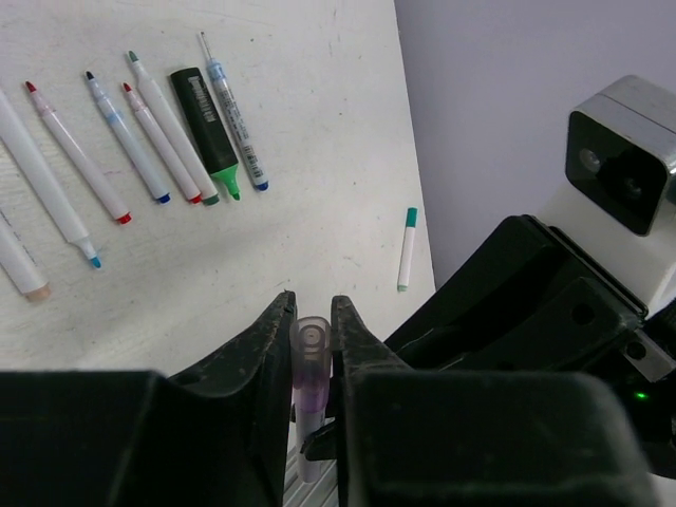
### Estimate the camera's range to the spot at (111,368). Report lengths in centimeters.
25.6 cm or so.

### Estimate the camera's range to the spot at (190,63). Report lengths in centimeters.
30.4 cm or so.

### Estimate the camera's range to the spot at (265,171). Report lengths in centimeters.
36.7 cm or so.

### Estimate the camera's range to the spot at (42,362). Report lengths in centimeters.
22.6 cm or so.

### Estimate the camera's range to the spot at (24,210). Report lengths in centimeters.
21.9 cm or so.

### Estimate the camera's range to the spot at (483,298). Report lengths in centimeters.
16.2 cm or so.

